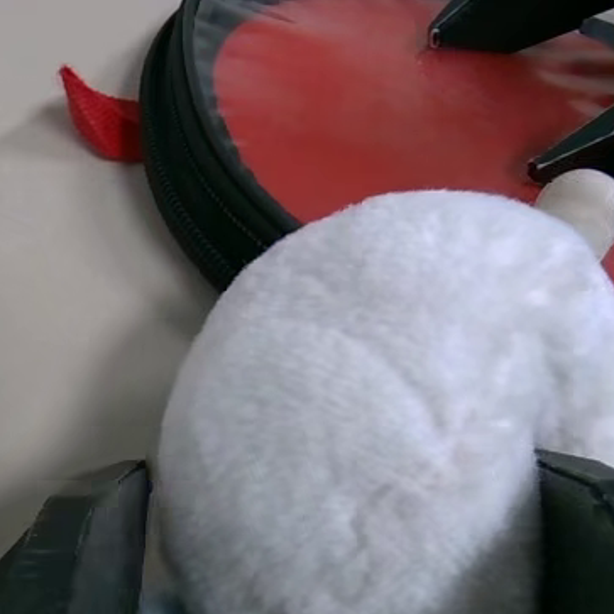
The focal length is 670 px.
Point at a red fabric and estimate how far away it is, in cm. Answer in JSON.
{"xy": [109, 120], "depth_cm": 17.3}
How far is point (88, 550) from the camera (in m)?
0.072
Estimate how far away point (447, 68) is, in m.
0.199
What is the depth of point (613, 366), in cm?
9.4
